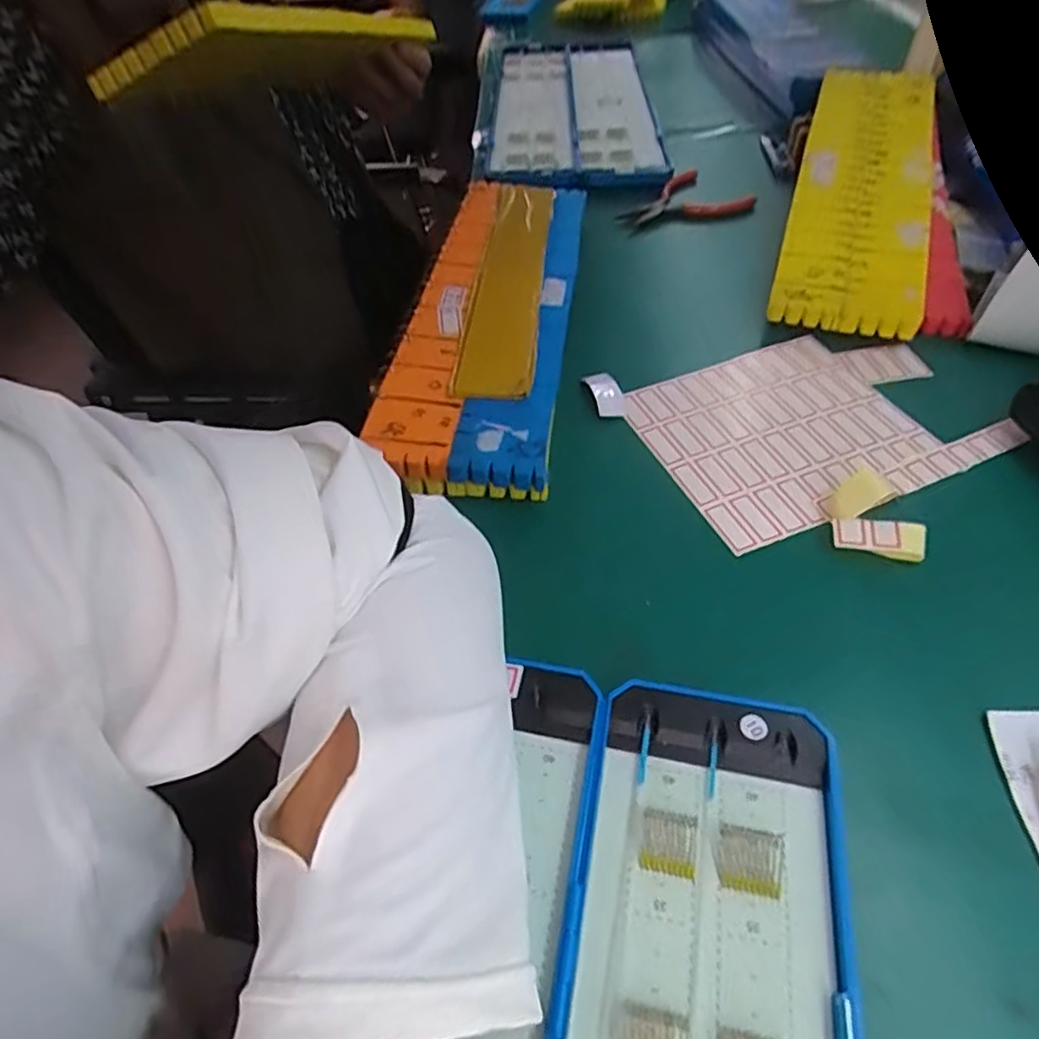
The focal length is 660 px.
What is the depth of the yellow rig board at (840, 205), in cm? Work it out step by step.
Edge pixels: (876, 72), (843, 334)
True span across the line of sight ~ 20.2 cm
Apparent span = sqrt((876 - 843)**2 + (334 - 72)**2) = 264 px
Distance = focal length * true span / apparent span = 660 * 20.2 / 264 = 50.5 cm
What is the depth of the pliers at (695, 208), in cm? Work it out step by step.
Edge pixels: (617, 216), (755, 204)
True span across the line of sight ~ 11.9 cm
Apparent span = sqrt((755 - 617)**2 + (216 - 204)**2) = 139 px
Distance = focal length * true span / apparent span = 660 * 11.9 / 139 = 56.5 cm
